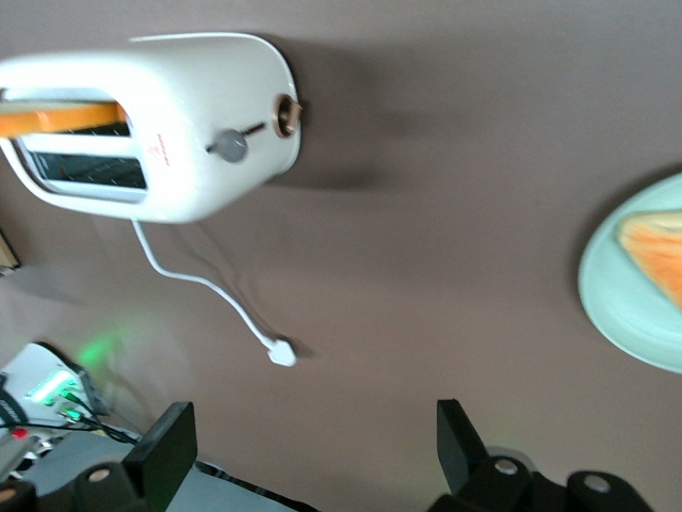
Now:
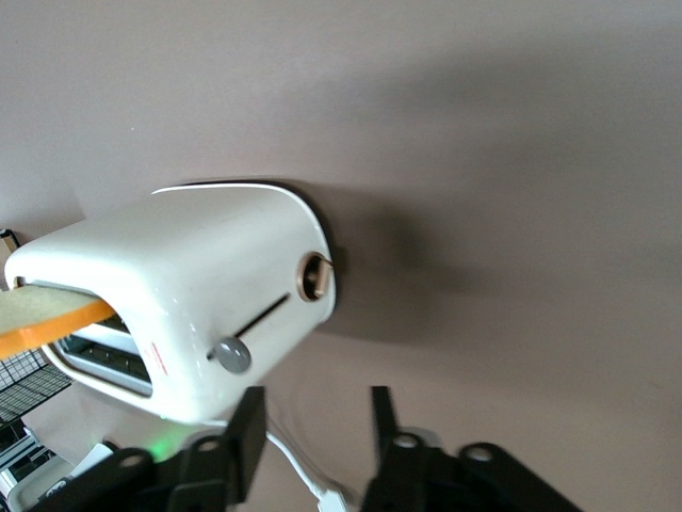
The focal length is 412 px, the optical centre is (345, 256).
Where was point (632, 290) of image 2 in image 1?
[530, 124]
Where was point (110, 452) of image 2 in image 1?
[45, 351]
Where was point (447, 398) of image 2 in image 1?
[387, 235]
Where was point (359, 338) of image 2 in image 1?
[316, 188]
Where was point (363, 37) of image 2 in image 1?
out of view
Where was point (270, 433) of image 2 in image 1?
[224, 292]
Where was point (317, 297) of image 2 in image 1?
[288, 133]
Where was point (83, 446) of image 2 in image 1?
[7, 354]
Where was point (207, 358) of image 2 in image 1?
[206, 151]
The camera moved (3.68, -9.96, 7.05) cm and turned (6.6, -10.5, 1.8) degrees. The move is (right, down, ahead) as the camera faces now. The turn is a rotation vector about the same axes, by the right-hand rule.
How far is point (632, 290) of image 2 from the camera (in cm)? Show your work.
Match in image 1: (530, 124)
Lens distortion: small
Corrected for the turn = (530, 124) rotated by (-6.6, 10.5, -1.8) degrees = (618, 156)
Shift in y = 156 − 290 = -134 px
Pixels from centre = 156 − 256 = -100 px
Depth = (focal length × move down − pixels from centre × move ahead) ÷ shift = (412 × (-9.96) − (-100) × 7.05) ÷ (-134) = (-4103.52 − (-705)) ÷ (-134) = -3398.52 ÷ (-134) = 25.4 cm
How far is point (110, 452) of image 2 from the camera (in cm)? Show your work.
Match in image 1: (45, 351)
Lens distortion: small
Corrected for the turn = (45, 351) rotated by (-6.6, 10.5, -1.8) degrees = (144, 397)
Shift in y = 397 − 452 = -55 px
Pixels from centre = 397 − 256 = 141 px
Depth = (focal length × move down − pixels from centre × move ahead) ÷ shift = (412 × (-9.96) − 141 × 7.05) ÷ (-55) = (-4103.52 − 994.05) ÷ (-55) = -5097.57 ÷ (-55) = 92.7 cm
